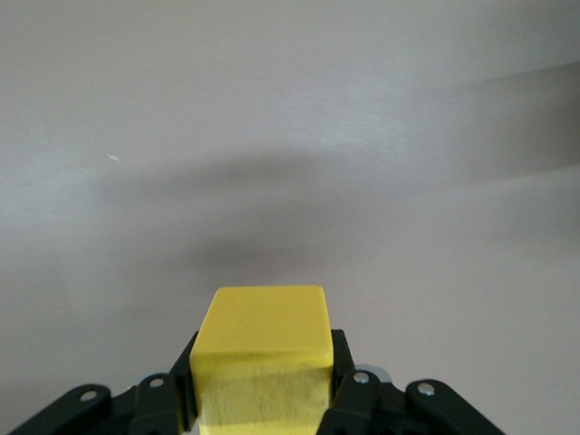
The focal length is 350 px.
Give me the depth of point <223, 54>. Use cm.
35.0
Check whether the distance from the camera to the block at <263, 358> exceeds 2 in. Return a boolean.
true
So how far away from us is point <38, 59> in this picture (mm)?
358
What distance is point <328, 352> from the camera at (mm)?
122
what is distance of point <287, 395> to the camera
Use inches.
4.8
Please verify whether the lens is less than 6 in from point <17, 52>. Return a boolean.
false
